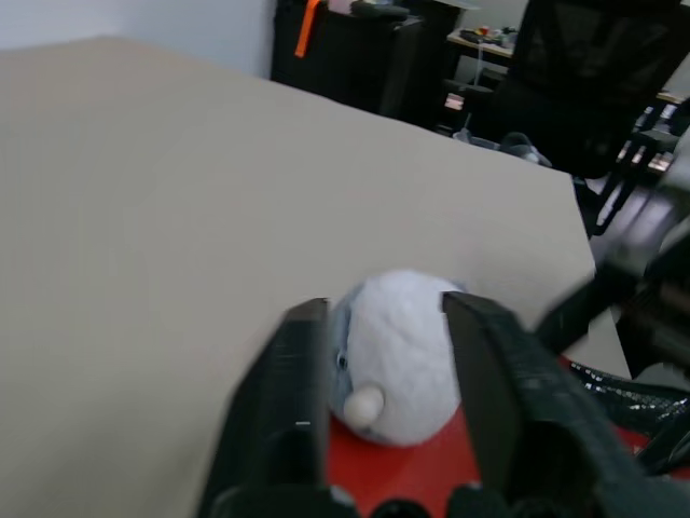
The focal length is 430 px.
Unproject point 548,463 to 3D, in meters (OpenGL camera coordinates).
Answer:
(0.034, -0.034, -0.072)

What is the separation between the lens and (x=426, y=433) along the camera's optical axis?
0.18 m

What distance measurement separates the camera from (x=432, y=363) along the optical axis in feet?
0.58

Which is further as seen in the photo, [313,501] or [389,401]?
[389,401]

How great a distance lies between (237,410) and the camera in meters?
0.07

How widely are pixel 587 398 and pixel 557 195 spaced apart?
52.3 centimetres

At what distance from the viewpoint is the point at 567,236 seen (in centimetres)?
44.0

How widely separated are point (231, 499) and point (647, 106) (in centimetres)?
127.7

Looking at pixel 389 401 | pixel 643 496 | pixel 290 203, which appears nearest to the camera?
pixel 643 496

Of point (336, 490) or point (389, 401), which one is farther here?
point (389, 401)

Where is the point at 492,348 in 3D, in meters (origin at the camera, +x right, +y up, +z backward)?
(0.026, -0.015, -0.075)

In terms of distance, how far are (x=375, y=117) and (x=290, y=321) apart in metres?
0.60

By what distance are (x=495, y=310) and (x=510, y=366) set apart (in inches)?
0.70

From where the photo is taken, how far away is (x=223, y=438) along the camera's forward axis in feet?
0.23

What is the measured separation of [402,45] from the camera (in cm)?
107.4

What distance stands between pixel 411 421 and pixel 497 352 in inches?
4.51

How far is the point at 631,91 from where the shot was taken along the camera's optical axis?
1.02 meters

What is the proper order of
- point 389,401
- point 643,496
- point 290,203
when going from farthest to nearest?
point 290,203 > point 389,401 > point 643,496

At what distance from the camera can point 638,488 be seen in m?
0.06

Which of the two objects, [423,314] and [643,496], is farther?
[423,314]

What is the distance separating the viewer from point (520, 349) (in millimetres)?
74

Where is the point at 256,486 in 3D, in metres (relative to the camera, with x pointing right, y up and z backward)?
(-0.014, -0.034, -0.065)
